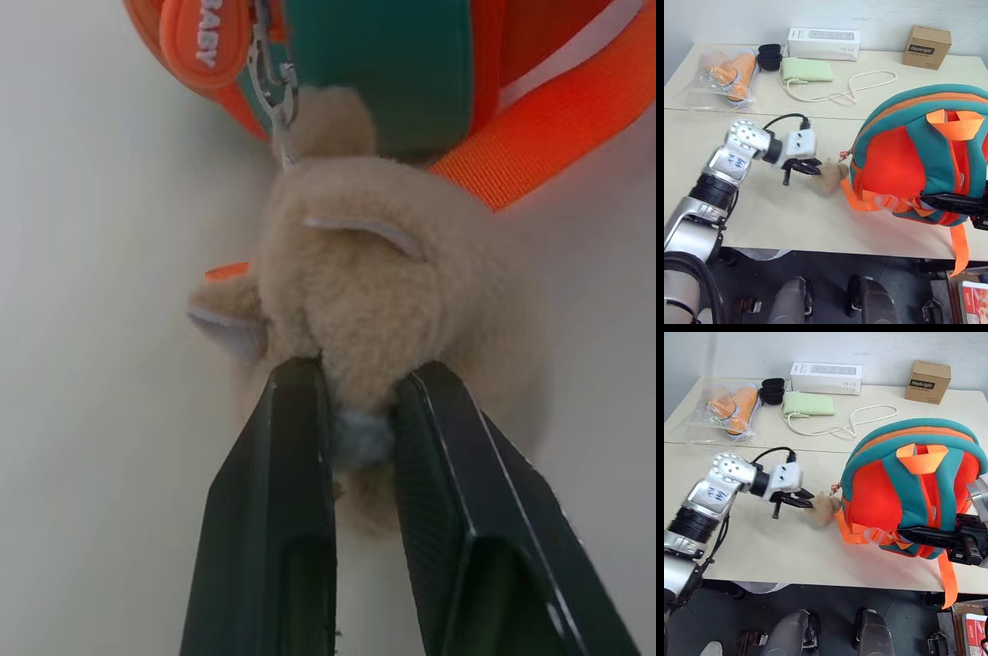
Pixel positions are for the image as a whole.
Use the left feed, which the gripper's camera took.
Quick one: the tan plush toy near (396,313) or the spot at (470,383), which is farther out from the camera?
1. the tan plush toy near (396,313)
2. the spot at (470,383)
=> 2. the spot at (470,383)
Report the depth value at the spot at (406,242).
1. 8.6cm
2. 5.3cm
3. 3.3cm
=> 1. 8.6cm
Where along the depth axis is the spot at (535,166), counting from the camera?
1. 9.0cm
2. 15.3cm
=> 2. 15.3cm
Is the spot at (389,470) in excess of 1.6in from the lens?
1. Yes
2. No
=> 1. Yes
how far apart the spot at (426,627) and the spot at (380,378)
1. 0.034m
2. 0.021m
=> 1. 0.034m
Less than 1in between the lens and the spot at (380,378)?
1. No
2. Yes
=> 1. No
